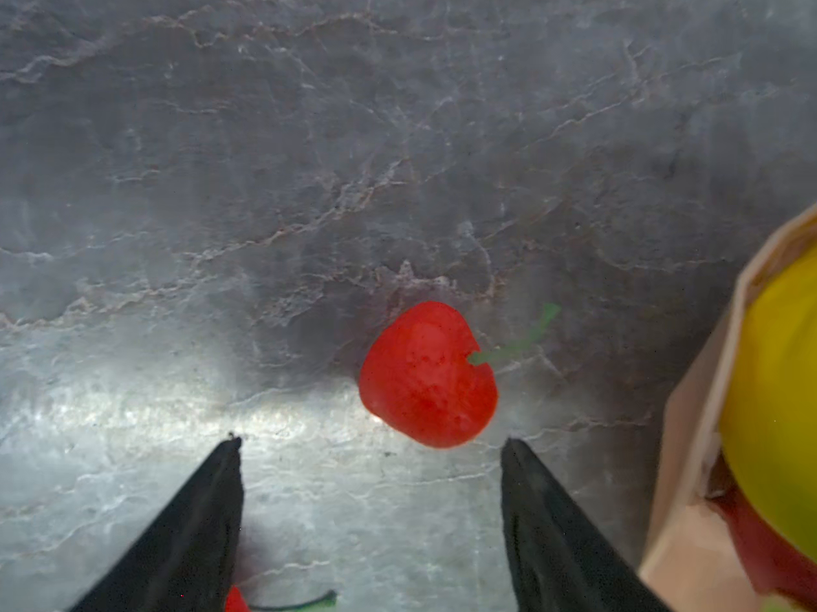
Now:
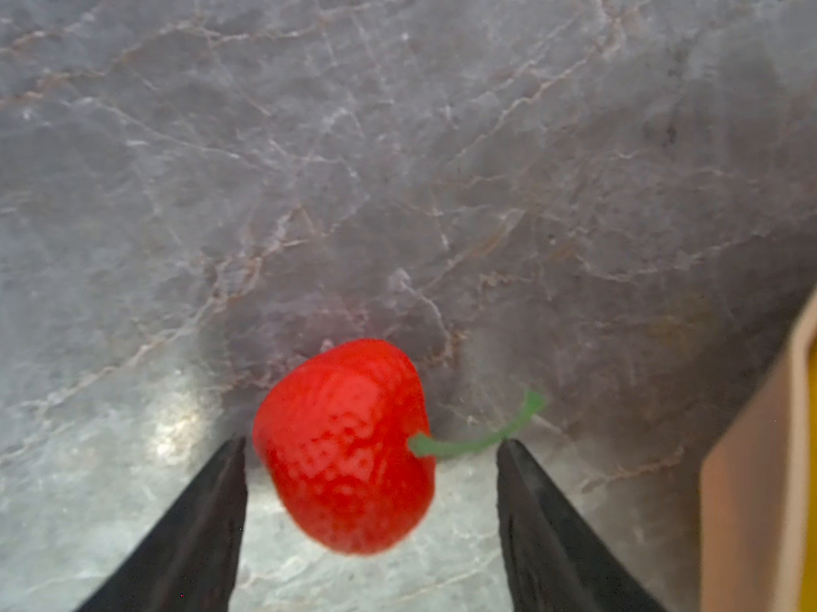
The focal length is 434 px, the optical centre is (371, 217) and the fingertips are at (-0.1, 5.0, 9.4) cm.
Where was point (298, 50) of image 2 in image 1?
[428, 50]
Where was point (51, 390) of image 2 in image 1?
[206, 247]
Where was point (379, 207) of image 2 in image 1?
[461, 172]
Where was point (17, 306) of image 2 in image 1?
[199, 180]
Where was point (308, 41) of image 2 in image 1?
[435, 45]
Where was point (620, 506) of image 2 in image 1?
[596, 450]
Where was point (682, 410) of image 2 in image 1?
[654, 382]
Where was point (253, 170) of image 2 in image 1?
[381, 124]
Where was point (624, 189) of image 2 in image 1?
[633, 201]
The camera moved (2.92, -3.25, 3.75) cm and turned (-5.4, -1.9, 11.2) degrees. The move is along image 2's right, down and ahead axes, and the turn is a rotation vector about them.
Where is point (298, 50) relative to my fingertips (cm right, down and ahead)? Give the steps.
In image 1: (428, 50)
Lens distortion: small
Without the rotation = (428, 50) rotated by (5.4, 1.9, -11.2) degrees = (406, -9)
Disparity in x = 406 - 298 = 108 px
Pixels from centre = 406 - 371 = 35 px
Depth = (focal length * move right - pixels from centre * move ahead) / disparity = (434 * 2.92 - 35 * 3.75) / 108 = (1267.28 - 131.25) / 108 = 1136.03 / 108 = 10.5 cm
Right of the camera ~ -1.8 cm
Down from the camera ~ -3.8 cm
From the fingertips = (right, down, depth) - fingertips = (-1.8, -3.8, 10.5) - (-0.1, 5.0, 9.4) = (-1.7, -8.8, 1.1) cm
Is that point where the fingertips would close? no
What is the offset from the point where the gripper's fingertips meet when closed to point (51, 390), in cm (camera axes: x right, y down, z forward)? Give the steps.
In image 1: (206, 247)
Lens distortion: small
Without the rotation = (206, 247) rotated by (5.4, 1.9, -11.2) degrees = (228, 236)
Disparity in x = 228 - 51 = 177 px
Pixels from centre = 228 - 371 = -143 px
Depth = (focal length * move right - pixels from centre * move ahead) / disparity = (434 * 2.92 - (-143) * 3.75) / 177 = (1267.28 - (-536.25)) / 177 = 1803.53 / 177 = 10.2 cm
Right of the camera ~ -7.5 cm
Down from the camera ~ 3.8 cm
From the fingertips = (right, down, depth) - fingertips = (-7.5, 3.8, 10.2) - (-0.1, 5.0, 9.4) = (-7.4, -1.2, 0.8) cm
Is that point where the fingertips would close? no
